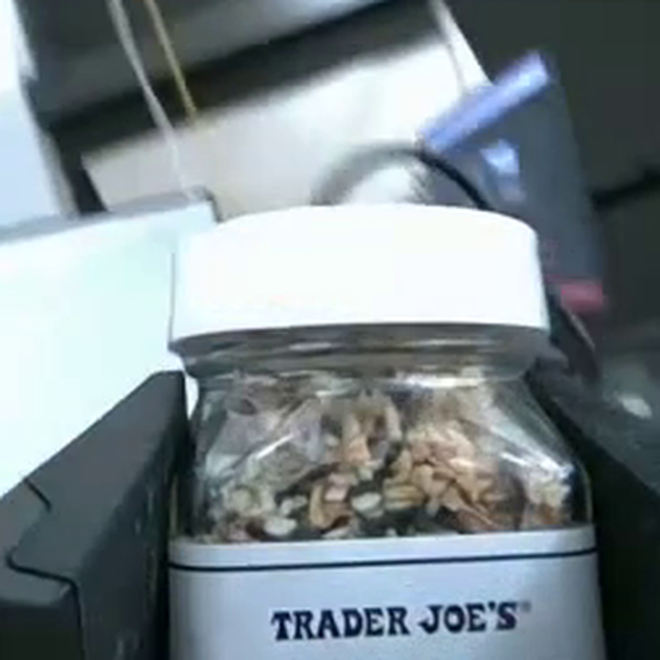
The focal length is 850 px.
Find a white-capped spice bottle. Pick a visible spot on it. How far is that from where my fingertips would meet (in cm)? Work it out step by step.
Where the fingertips would meet: at (367, 410), depth ≈ 10.9 cm
White-capped spice bottle: at (387, 572), depth ≈ 7.5 cm
Forward = object depth - fingertip depth = 7.5 - 10.9 = -3.4 cm
Right of the fingertips ≈ -0.1 cm
Down from the fingertips ≈ 0.9 cm
Straight-line distance = √(forward² + right² + down²) = √((-3.4)² + (-0.1)² + 0.9²) = 3.5 cm
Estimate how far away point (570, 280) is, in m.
1.15
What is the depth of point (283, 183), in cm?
318.6
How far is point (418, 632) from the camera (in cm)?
7.4
